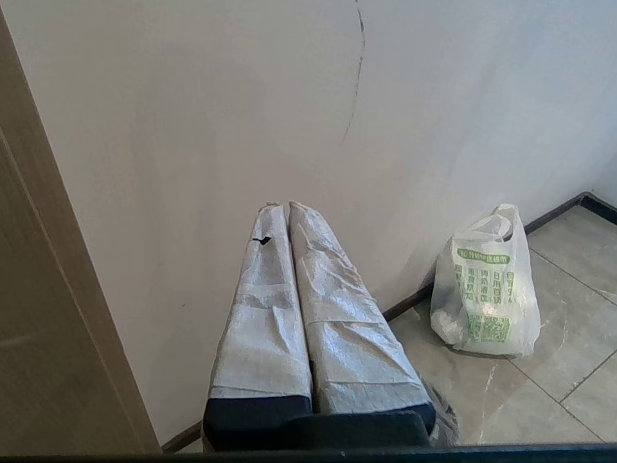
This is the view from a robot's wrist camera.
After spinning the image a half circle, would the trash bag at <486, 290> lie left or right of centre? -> left
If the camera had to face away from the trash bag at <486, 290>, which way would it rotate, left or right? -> left
